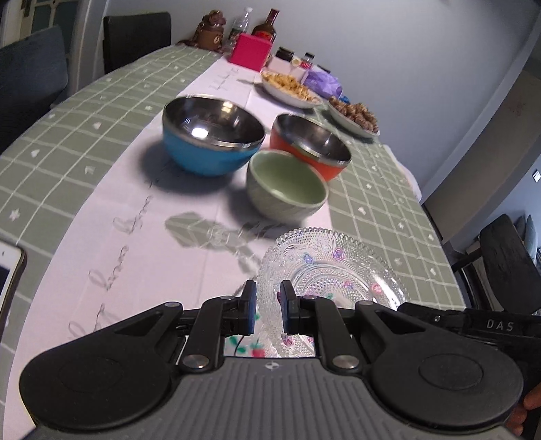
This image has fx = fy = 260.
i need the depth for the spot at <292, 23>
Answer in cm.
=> About 85.1 centimetres.
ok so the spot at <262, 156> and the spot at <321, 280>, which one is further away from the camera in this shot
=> The spot at <262, 156>.
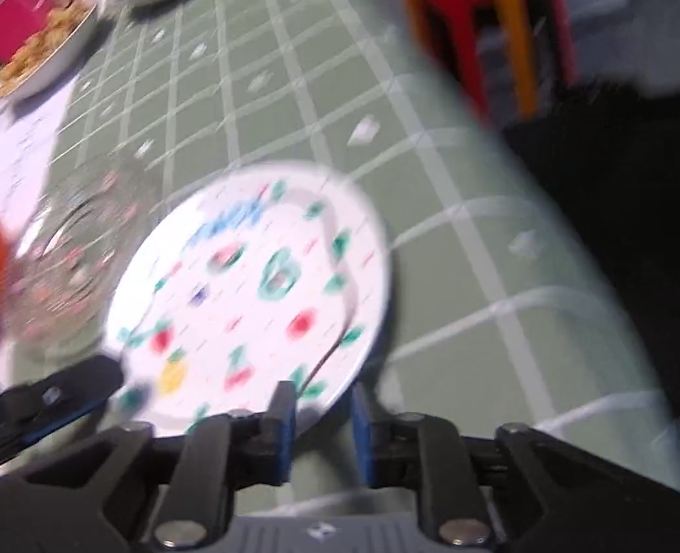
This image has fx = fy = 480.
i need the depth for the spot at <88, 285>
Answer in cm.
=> About 28.1 centimetres.
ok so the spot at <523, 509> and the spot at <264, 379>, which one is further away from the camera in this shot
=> The spot at <264, 379>.
